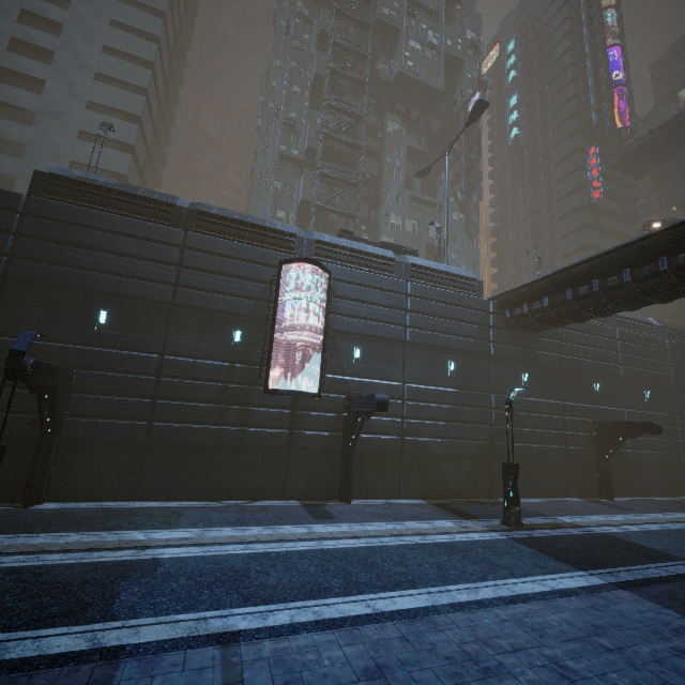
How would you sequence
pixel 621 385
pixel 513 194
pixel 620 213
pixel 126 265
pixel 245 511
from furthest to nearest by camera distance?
pixel 513 194 → pixel 620 213 → pixel 621 385 → pixel 126 265 → pixel 245 511

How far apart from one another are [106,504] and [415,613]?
1204 cm

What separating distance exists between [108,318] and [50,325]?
2.00 m

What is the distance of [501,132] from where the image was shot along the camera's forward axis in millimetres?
62719

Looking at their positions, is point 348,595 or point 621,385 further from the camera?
point 621,385

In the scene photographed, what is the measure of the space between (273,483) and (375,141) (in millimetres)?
38374

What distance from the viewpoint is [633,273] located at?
1503cm

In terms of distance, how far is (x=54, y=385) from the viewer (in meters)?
12.0

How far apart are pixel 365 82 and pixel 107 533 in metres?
43.7

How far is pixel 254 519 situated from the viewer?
41.1 feet

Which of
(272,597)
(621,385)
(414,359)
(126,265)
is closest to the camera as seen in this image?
(272,597)

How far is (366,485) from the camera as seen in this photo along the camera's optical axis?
17.2 metres

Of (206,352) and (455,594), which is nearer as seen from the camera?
(455,594)

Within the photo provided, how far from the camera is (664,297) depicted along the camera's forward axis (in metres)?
15.4

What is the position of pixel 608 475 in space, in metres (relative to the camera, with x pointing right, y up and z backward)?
(17.08, -8.56, -22.00)

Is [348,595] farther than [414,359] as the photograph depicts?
No

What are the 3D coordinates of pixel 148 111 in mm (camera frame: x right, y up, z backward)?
(-18310, 21739, -32281)

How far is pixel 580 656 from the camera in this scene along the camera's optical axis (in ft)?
20.1

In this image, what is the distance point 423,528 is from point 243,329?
1148 cm

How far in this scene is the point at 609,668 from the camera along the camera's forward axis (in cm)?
589

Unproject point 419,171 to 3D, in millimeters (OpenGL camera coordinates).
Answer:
(6829, 15233, -30562)

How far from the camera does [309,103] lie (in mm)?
38781

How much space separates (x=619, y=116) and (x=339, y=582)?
75427 millimetres
